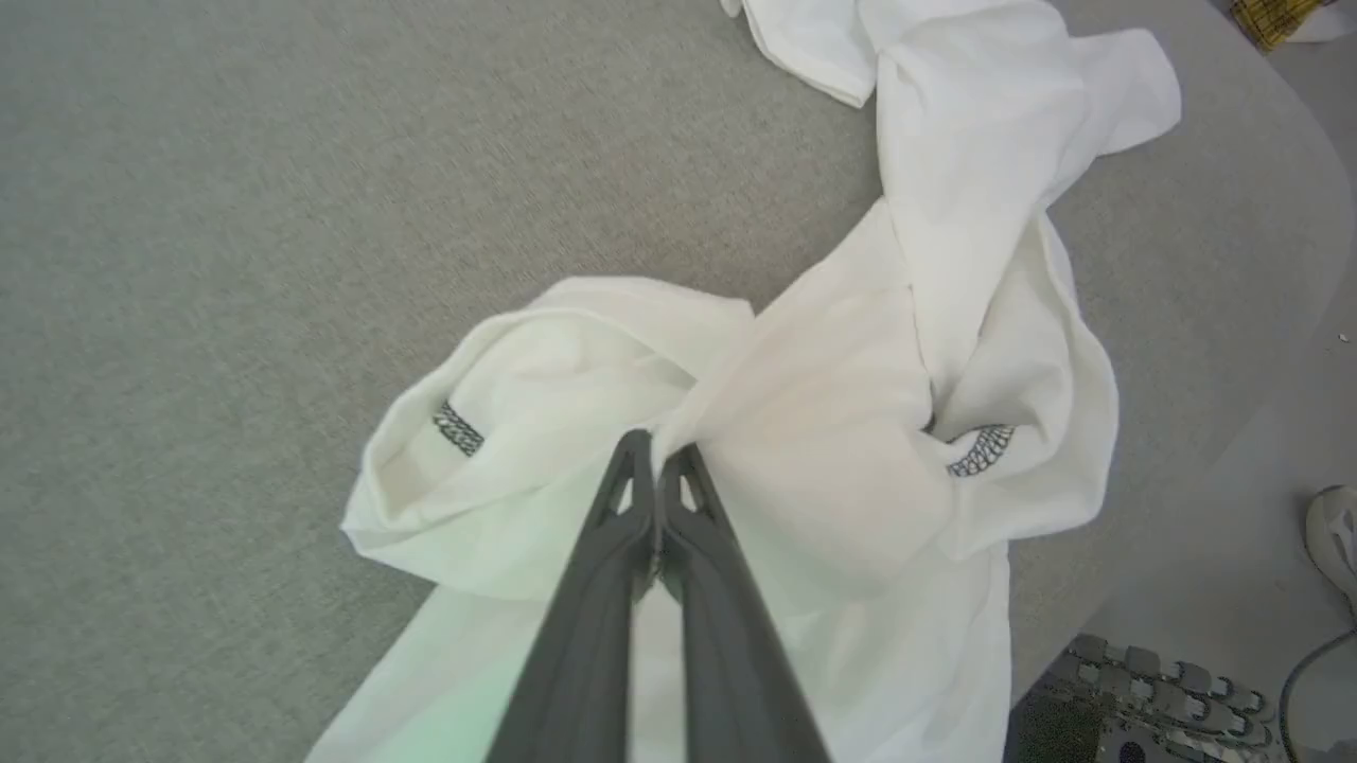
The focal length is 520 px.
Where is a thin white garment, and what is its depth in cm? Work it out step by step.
Position in the image: (963, 464)
Endpoints: (465, 340), (1107, 466)
Size in pixels = sqrt((1107 - 465)^2 + (466 - 340)^2) = 654 px
True size ≈ 18.4 cm
Depth = focal length * true size / size in pixels = 520 * 18.4 / 654 = 14.6 cm
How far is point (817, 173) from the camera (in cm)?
21.2
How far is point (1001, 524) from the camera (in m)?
0.145
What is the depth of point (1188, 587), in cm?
21.1
